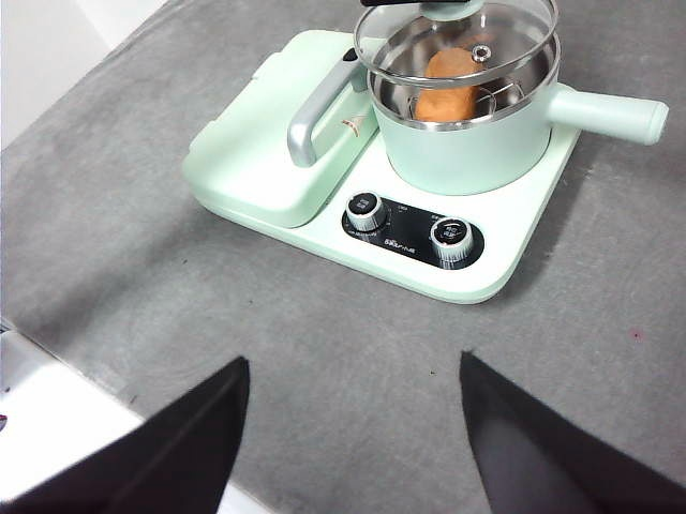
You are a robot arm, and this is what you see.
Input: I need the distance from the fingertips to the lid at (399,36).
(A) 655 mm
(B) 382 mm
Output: B
